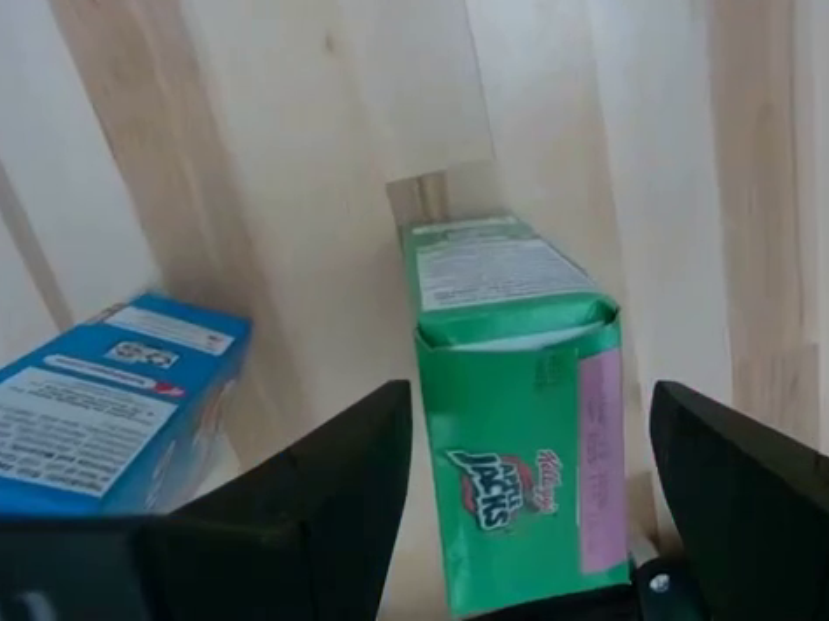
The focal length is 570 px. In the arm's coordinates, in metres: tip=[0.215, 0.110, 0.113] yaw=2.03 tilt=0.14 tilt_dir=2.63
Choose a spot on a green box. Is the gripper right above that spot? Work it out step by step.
Green box: pixel (516, 334)
Going straight down, the gripper lands at: (535, 406)
Error right in the image ≈ -0.005 m
Error up in the image ≈ 0.016 m
Image right, in the arm's axes = (cos(yaw), sin(yaw)) = (cos(2.03), sin(2.03)) = (-0.443, 0.896)
Image up, in the arm's axes = (-sin(yaw), cos(yaw)) = (-0.896, -0.443)
Move = error right * image right + error up * image up = -0.005 * (-0.443, 0.896) + 0.016 * (-0.896, -0.443) = (-0.012, -0.012) m
New position = tip + move = (0.215, 0.110) + (-0.012, -0.012) = (0.203, 0.098) m
Distance to move = sqrt((-0.012)^2 + (-0.012)^2) = 0.017 m
Lined up (within 0.02 m)? 0.017 < 0.02, so yes
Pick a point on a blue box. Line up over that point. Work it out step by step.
Blue box: pixel (77, 436)
Going straight down, the gripper lands at: (535, 406)
Error right in the image ≈ -0.100 m
Error up in the image ≈ -0.015 m
Image right, in the arm's axes = (cos(yaw), sin(yaw)) = (cos(2.03), sin(2.03)) = (-0.443, 0.896)
Image up, in the arm's axes = (-sin(yaw), cos(yaw)) = (-0.896, -0.443)
Move = error right * image right + error up * image up = -0.100 * (-0.443, 0.896) + (-0.015) * (-0.896, -0.443) = (0.058, -0.083) m
New position = tip + move = (0.215, 0.110) + (0.058, -0.083) = (0.273, 0.027) m
Distance to move = sqrt(0.058^2 + (-0.083)^2) = 0.101 m
Lined up before moving (within 0.02 m)? 0.101 >= 0.02, so no
